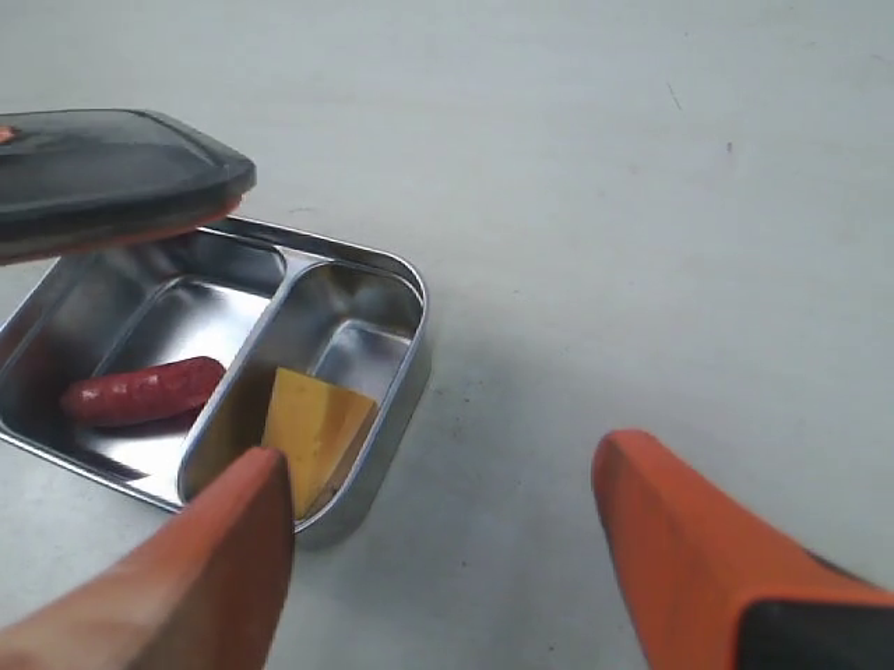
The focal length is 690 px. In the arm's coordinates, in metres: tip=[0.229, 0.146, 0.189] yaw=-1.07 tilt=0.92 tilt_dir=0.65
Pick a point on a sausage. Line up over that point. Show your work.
Sausage: at (141, 392)
Going straight down, the gripper lands at: (530, 638)
Offset right in the image ~ -0.196 m
Offset up in the image ~ 0.117 m
Image right, in the arm's axes = (cos(yaw), sin(yaw)) = (cos(-1.07), sin(-1.07)) = (0.480, -0.877)
Image up, in the arm's axes = (-sin(yaw), cos(yaw)) = (0.877, 0.480)
Move = offset right * image right + offset up * image up = -0.196 * (0.480, -0.877) + 0.117 * (0.877, 0.480) = (0.009, 0.228) m
Goal = tip + move = (0.229, 0.146) + (0.009, 0.228) = (0.238, 0.374) m
Distance to move = sqrt(0.009**2 + 0.228**2) = 0.228 m
Lined up before moving (within 0.02 m)? 0.228 >= 0.02, so no
